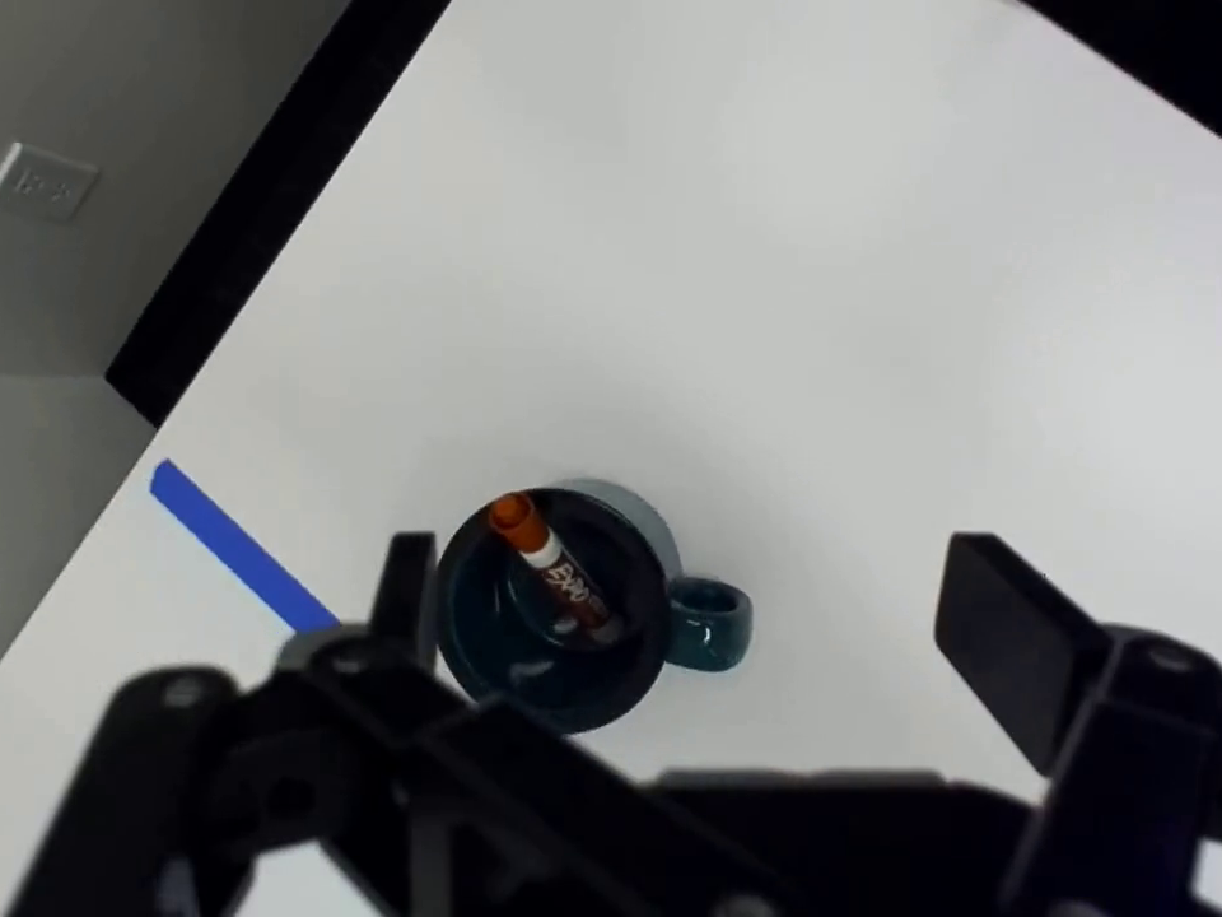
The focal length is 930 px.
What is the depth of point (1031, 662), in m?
0.132
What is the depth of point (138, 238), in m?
1.147
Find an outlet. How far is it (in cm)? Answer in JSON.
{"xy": [41, 182], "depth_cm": 96.1}
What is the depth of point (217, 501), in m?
0.523
